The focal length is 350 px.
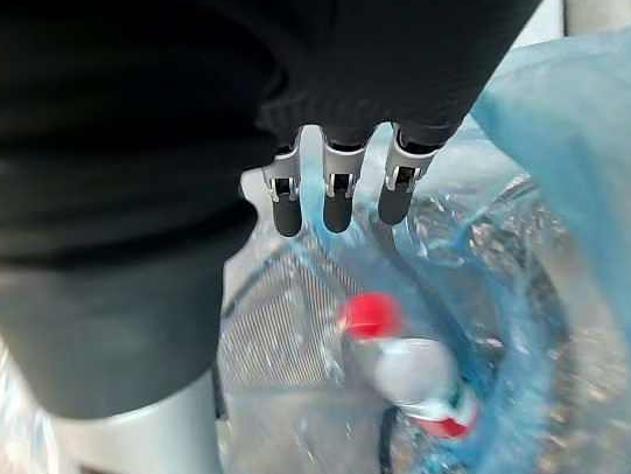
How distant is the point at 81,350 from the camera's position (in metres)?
0.06

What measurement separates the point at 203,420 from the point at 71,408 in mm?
26

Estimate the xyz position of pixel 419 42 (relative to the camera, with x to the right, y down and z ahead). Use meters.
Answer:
(0.018, -0.033, 0.061)

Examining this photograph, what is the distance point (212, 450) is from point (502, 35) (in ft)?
0.36

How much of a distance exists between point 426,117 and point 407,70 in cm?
2.3

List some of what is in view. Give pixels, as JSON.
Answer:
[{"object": "red label band", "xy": [450, 425]}]

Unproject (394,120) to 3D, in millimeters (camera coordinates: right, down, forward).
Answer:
(20, -29, 88)

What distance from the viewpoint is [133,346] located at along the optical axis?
0.205 feet

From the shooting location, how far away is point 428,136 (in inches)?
4.23

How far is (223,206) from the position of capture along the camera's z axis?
0.06 metres

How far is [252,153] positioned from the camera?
0.06 meters

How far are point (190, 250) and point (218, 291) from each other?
0.046 feet

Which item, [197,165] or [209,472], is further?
[209,472]

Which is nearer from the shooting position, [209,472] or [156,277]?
[156,277]

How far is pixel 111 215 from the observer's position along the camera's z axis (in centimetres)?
5.1

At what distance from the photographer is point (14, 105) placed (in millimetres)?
44

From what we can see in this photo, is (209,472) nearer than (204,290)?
No

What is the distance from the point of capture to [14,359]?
0.06 meters
